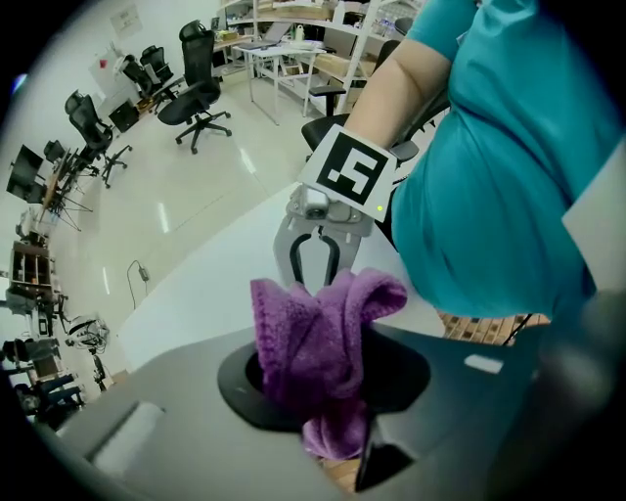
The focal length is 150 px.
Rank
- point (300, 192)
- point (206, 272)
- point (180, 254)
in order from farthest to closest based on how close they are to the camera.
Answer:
1. point (180, 254)
2. point (206, 272)
3. point (300, 192)

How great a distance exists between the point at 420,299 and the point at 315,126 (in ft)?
3.280

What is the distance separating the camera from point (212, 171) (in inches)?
43.24

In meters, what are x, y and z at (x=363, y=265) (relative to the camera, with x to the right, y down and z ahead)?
(0.116, 0.043, 0.347)

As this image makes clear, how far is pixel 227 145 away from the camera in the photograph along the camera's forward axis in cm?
115.7

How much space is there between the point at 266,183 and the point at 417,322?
130.5 cm

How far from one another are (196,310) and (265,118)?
1870mm

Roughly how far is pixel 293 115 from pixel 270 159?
70.6 centimetres

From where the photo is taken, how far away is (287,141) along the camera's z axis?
4.061 feet

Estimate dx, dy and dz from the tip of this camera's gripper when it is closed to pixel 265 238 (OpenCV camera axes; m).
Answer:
(-0.119, -0.075, 0.207)

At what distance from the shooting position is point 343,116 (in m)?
0.787

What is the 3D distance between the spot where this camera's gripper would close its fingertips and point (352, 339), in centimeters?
3.6

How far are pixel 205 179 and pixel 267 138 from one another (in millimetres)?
707

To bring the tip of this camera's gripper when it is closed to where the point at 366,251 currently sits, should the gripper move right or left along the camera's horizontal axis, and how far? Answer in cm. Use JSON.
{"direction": "right", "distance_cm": 11.9}

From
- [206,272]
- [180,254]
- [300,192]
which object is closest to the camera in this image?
[300,192]

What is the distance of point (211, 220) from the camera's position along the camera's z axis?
1.038 metres

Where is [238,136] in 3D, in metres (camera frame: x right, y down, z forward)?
(-0.786, -1.136, 1.187)

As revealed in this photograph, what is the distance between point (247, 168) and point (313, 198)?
4.379 ft

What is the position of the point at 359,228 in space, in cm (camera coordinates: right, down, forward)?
(5.4, -2.4, 17.5)

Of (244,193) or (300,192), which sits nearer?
(300,192)

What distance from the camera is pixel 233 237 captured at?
0.996 ft

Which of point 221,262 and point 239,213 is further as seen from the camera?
point 239,213

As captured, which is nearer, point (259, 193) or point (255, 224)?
point (255, 224)

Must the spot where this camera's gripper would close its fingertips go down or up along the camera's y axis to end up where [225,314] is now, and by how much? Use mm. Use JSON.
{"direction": "down", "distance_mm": 90}

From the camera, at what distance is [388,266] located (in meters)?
0.359

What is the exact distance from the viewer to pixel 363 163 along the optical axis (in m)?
0.128

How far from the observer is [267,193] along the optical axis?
44.70 inches
